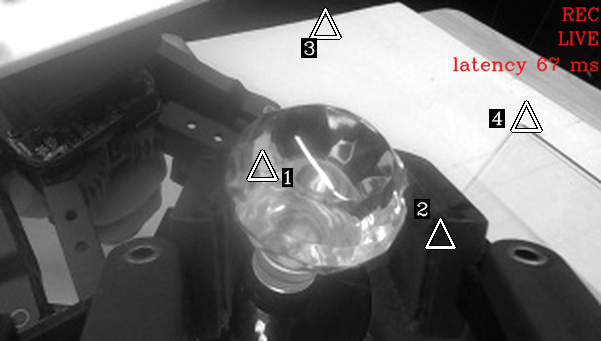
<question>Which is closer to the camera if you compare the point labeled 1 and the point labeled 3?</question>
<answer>The point labeled 1.</answer>
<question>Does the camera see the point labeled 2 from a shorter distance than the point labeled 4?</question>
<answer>Yes.</answer>
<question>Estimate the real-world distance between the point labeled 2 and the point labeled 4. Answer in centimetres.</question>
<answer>Approximately 38.1 cm.</answer>
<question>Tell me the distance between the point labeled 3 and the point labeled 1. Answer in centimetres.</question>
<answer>Approximately 47.6 cm.</answer>
